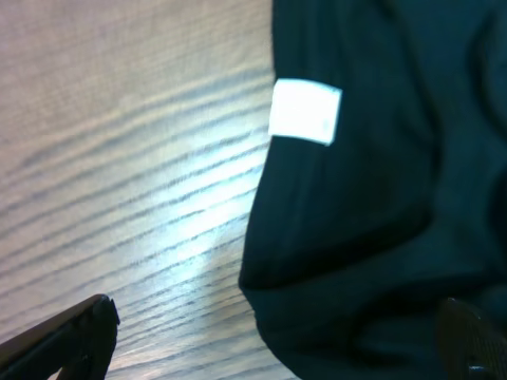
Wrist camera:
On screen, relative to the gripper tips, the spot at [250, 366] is lower.
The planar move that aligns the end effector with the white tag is 1.4 centimeters right and 4.0 centimeters up.
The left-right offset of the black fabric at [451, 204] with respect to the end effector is 8.8 centimeters right.
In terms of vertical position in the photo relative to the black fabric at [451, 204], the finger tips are further down.
